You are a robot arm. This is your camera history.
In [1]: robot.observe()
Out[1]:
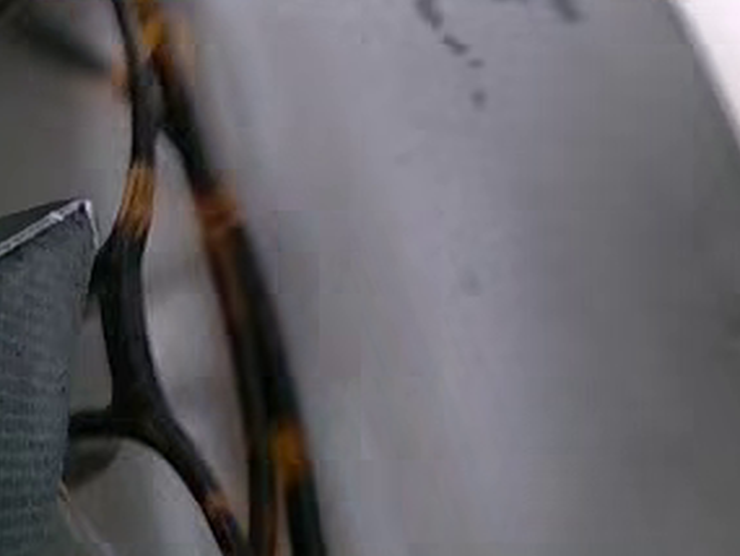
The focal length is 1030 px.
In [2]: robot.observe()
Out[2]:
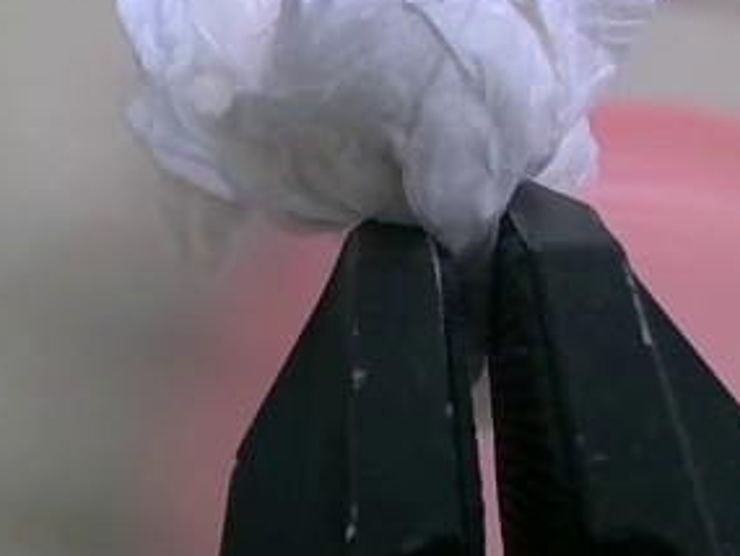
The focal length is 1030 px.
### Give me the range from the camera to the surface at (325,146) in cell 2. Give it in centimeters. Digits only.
8.9

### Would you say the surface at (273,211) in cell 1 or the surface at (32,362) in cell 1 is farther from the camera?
surface at (273,211) in cell 1

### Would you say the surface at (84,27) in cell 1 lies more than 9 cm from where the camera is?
Yes

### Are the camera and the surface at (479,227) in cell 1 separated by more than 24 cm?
No

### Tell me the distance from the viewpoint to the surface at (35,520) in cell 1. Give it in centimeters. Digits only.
8.5

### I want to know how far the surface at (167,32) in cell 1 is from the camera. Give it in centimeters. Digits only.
14.9

